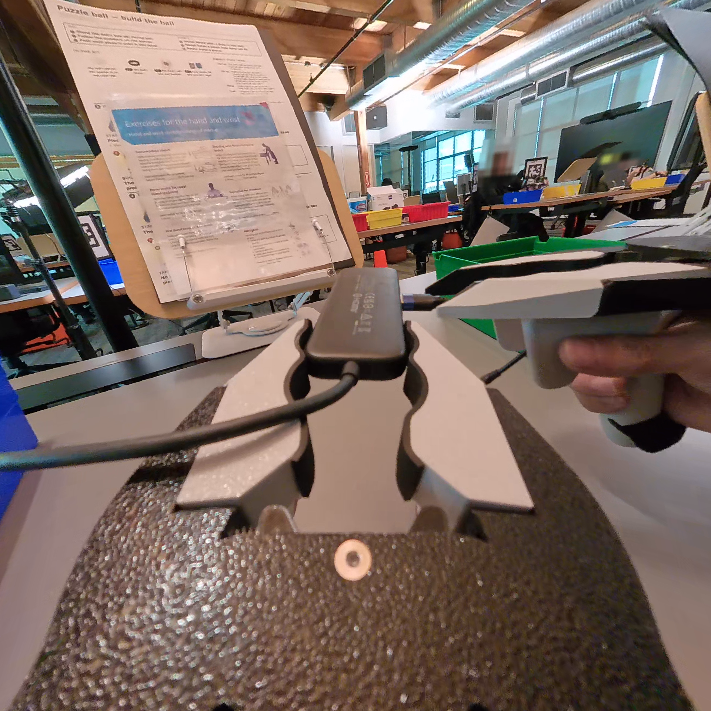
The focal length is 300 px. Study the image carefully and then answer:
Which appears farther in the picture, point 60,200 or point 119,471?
point 60,200

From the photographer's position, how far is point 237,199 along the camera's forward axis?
437mm

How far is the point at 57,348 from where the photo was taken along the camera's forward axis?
2544 millimetres

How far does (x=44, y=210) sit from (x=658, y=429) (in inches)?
38.40

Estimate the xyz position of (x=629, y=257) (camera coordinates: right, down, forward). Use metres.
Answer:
(0.149, -0.053, 0.162)

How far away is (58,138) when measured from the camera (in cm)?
467.6

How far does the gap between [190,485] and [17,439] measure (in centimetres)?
36.1

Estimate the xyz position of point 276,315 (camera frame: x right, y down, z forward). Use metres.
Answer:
(-0.165, -0.083, 0.624)

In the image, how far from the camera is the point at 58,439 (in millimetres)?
324

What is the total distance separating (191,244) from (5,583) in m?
0.367

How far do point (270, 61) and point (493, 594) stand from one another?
2.350ft

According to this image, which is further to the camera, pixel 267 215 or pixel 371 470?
pixel 267 215

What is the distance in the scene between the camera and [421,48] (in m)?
3.921

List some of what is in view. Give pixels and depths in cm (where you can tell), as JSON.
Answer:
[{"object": "slim dark-grey plastic USB hub", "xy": [359, 315], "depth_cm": 13.7}, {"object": "green bin", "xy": [500, 253]}]

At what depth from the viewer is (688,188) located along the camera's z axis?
3.353 m

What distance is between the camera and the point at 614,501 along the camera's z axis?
0.192 meters

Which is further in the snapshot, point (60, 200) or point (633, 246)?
point (60, 200)

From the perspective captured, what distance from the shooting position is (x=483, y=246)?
542 mm
